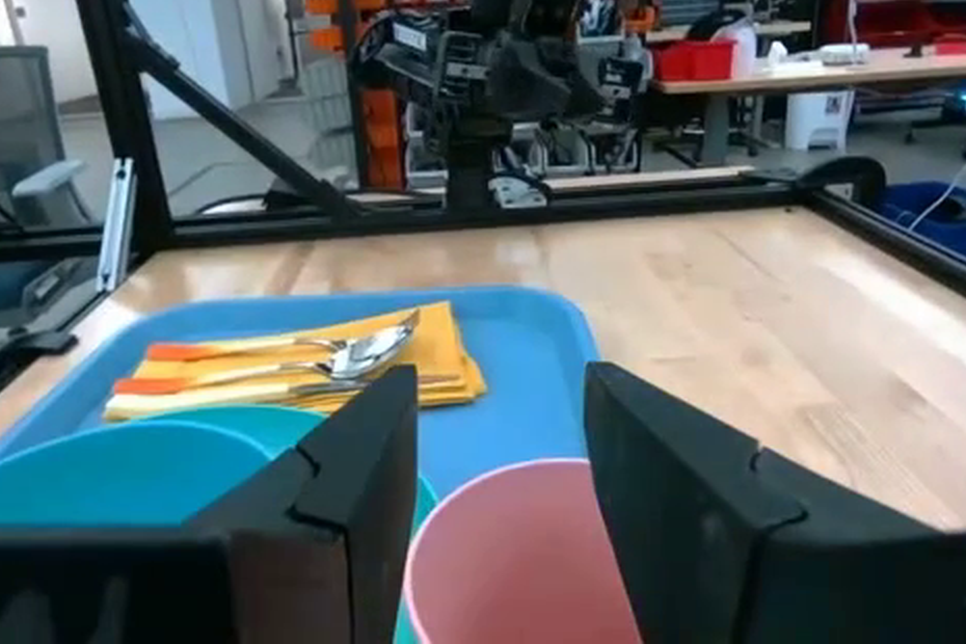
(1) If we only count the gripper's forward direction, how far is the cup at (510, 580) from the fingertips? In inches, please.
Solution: Projected onto the approach axis, the distance from the fingertips to the cup at (510, 580) comes to 2.5 inches.
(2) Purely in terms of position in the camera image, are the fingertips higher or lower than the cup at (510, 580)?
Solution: In the camera image, the fingertips appear higher than the cup at (510, 580).
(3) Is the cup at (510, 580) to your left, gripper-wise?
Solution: no
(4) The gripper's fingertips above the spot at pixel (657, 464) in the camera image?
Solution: Yes.
